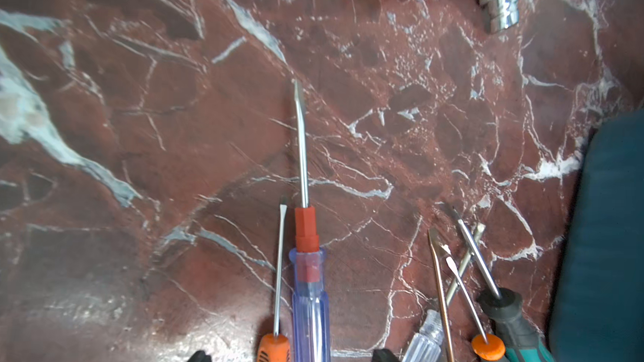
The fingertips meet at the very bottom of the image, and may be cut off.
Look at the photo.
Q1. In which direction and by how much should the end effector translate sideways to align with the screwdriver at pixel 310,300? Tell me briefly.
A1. 1.1 cm right, approximately.

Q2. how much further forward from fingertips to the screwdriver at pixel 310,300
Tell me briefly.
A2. Something like 4.2 cm.

